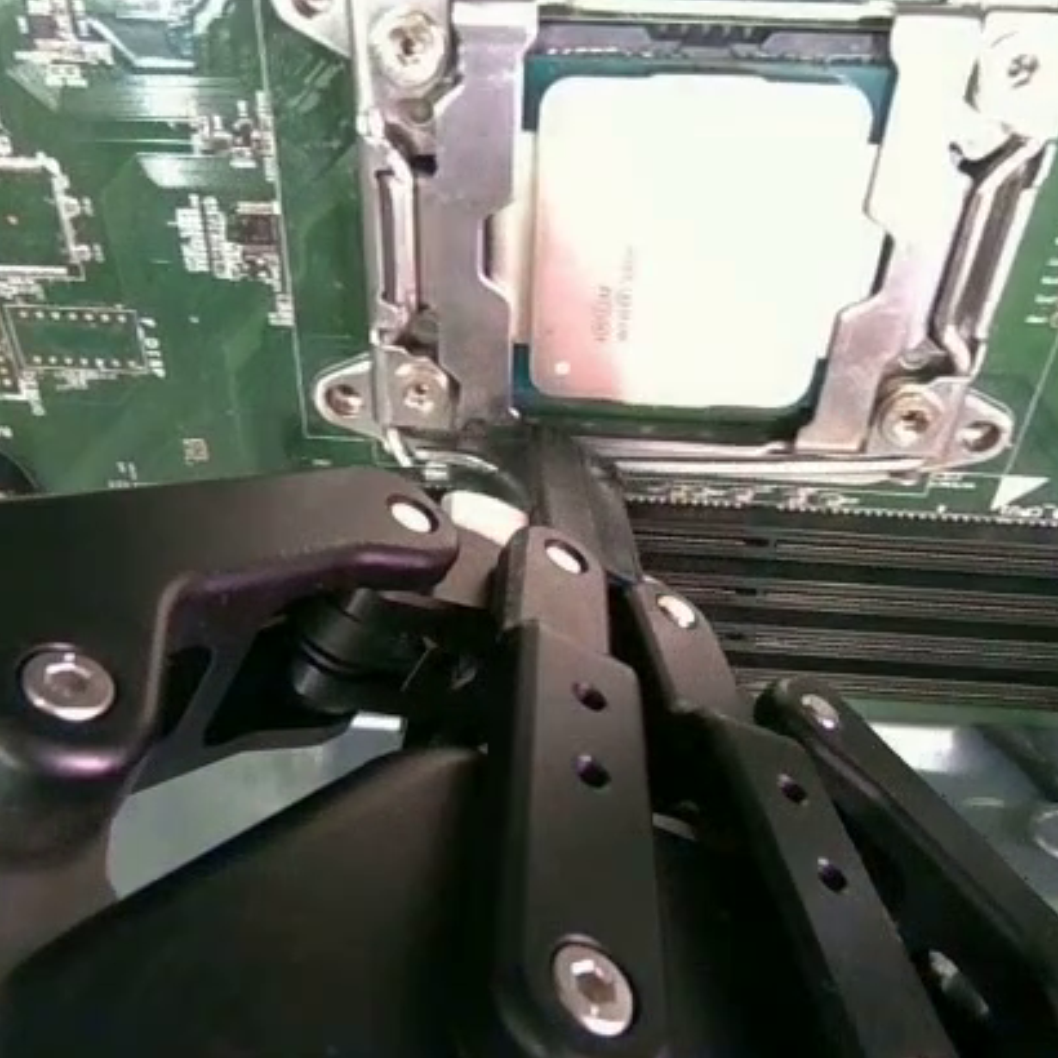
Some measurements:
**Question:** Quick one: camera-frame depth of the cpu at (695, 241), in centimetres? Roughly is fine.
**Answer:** 13

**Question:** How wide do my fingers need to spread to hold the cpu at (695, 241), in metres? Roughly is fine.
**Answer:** 0.04

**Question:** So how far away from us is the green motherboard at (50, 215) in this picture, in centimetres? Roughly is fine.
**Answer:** 14

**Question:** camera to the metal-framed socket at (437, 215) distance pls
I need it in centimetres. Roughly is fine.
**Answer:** 13

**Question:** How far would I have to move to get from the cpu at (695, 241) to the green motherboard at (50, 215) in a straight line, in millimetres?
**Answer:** 89

